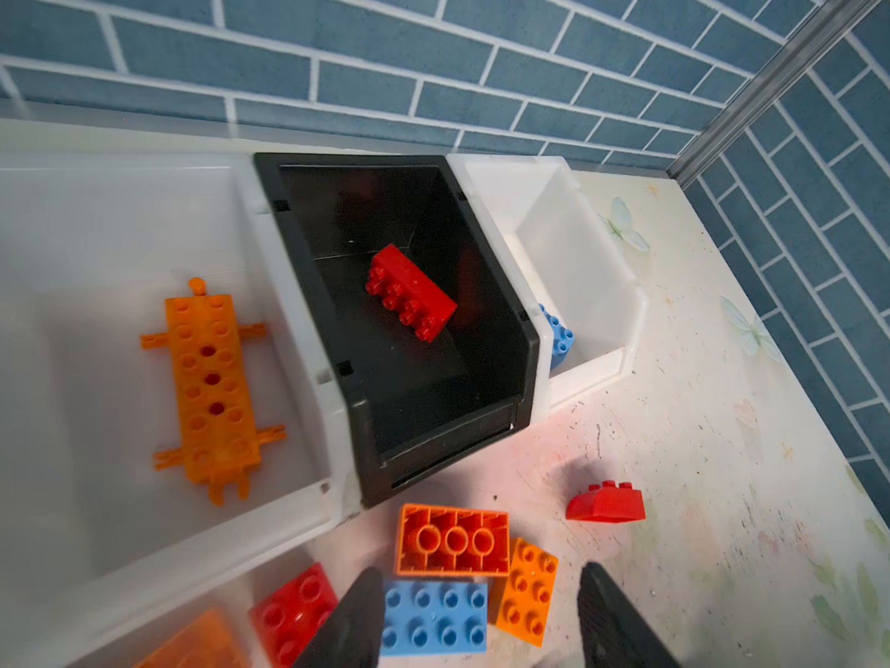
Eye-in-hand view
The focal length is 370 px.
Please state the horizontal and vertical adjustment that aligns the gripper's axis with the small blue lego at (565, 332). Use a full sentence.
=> To center the small blue lego at (565, 332) on the tool axis, the gripper moves 7.2 centimetres to the right and 3.8 centimetres down.
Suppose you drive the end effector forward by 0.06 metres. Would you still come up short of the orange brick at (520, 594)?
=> Yes.
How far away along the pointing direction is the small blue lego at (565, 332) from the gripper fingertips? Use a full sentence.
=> Depth-wise, along the approach, the small blue lego at (565, 332) lies in front of the fingers by 23.0 centimetres.
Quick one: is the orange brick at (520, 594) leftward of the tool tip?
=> No.
